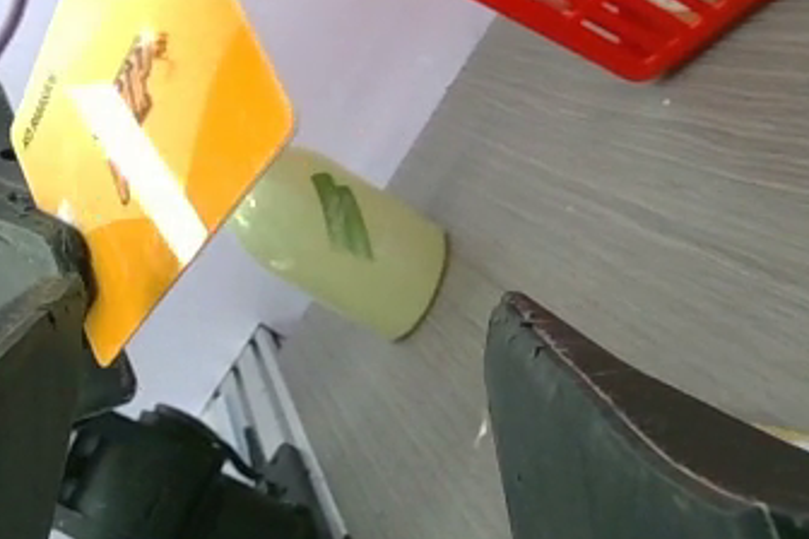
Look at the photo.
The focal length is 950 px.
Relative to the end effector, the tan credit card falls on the left.
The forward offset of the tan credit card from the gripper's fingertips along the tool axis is two centimetres.
